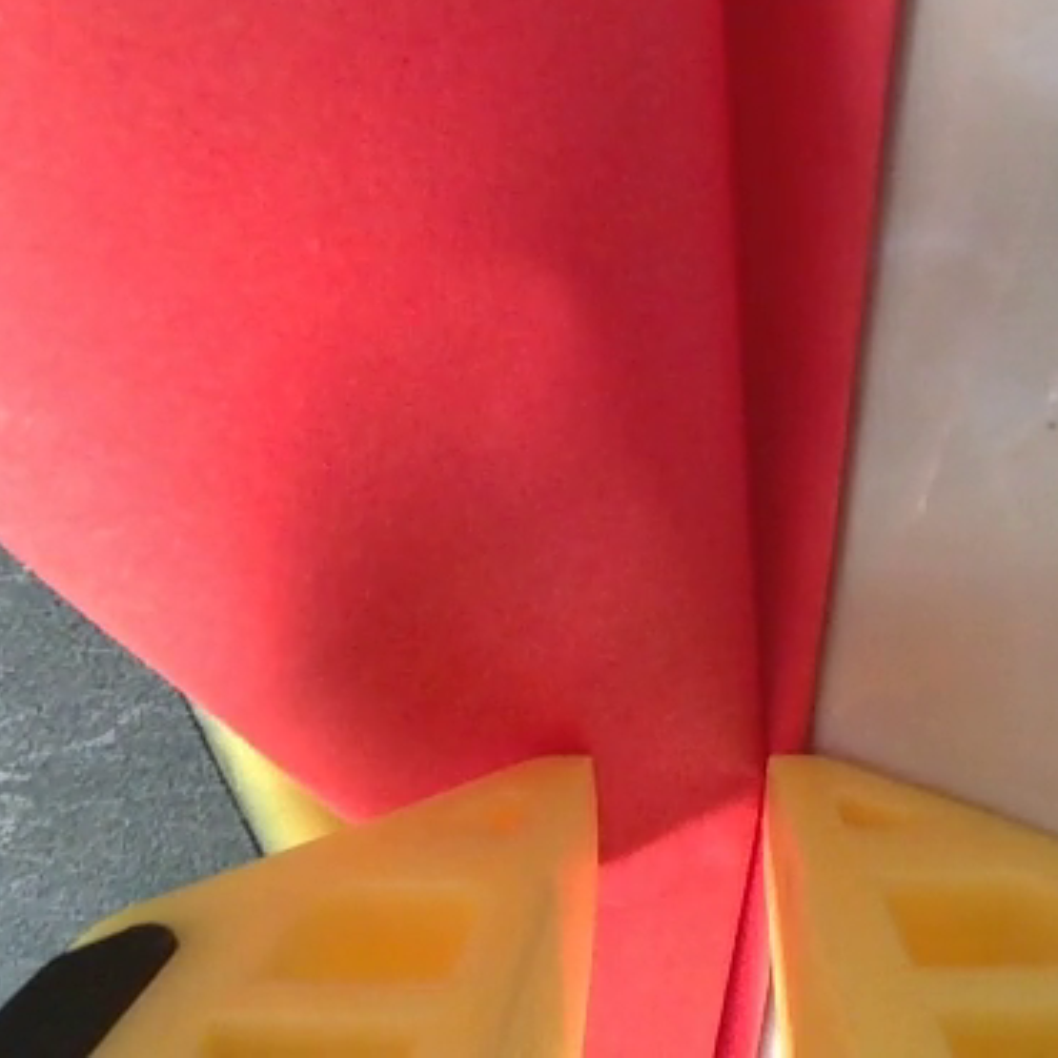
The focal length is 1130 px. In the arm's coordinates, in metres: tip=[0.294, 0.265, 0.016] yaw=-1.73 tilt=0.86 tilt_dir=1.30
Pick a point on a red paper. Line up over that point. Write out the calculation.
Red paper: pixel (261, 198)
Spot straight below the gripper: (686, 808)
Gap right in the picture ≈ -0.014 m
Gap up in the picture ≈ 0.052 m
Picture right, in the arm's axes = (cos(yaw), sin(yaw)) = (cos(-1.73), sin(-1.73)) = (-0.159, -0.987)
Picture up, in the arm's axes = (-sin(yaw), cos(yaw)) = (0.987, -0.159)
Move = gap right × picture right + gap up × picture up = -0.014 × (-0.159, -0.987) + 0.052 × (0.987, -0.159) = (0.054, 0.006) m
Goal = tip + move = (0.294, 0.265) + (0.054, 0.006) = (0.348, 0.271) m
Length of the move = √(0.054² + 0.006²) = 0.054 m
Lined up to begin with (within 0.02 m)? 0.054 ≥ 0.02, so no
